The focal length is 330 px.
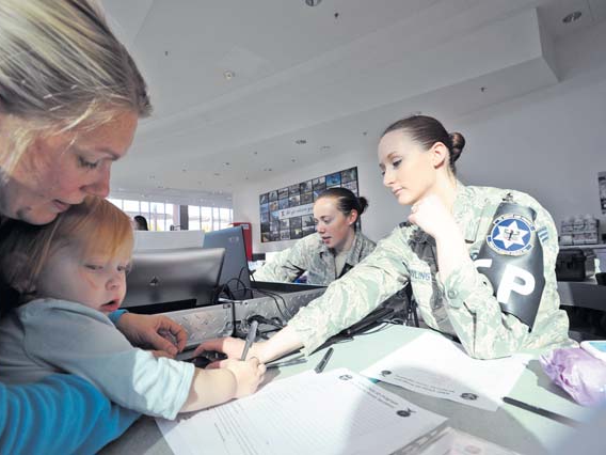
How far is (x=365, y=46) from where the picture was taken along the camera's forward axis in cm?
401

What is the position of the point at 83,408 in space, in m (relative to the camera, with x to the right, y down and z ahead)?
(-0.28, 0.23, 0.42)

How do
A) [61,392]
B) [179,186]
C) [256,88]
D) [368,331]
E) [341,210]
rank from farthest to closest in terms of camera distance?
1. [179,186]
2. [256,88]
3. [341,210]
4. [368,331]
5. [61,392]

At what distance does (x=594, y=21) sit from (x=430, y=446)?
5145 mm

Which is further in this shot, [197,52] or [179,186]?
[179,186]

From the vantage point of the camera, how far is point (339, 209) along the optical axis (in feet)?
7.55

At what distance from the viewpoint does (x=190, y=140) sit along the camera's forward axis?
5.96m

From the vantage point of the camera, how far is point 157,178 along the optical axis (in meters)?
7.68

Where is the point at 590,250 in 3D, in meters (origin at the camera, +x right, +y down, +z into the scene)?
(2.74, 0.22, 3.14)

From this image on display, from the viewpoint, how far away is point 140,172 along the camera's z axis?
706 cm

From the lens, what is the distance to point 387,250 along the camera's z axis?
1.18m

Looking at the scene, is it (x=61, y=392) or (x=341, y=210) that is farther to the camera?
(x=341, y=210)

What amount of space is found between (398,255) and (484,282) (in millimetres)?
318

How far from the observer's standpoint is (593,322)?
1.29m

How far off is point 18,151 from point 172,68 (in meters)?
4.51

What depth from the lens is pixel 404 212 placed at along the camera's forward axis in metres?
5.47

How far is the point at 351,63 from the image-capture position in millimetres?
4166

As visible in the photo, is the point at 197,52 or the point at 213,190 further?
the point at 213,190

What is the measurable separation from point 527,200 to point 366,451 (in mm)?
904

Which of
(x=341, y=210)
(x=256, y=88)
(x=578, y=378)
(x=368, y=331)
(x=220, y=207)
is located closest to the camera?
(x=578, y=378)

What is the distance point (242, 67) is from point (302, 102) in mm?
987

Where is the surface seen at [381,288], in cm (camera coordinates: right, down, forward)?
(25, 20, 106)

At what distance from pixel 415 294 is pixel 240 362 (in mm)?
692
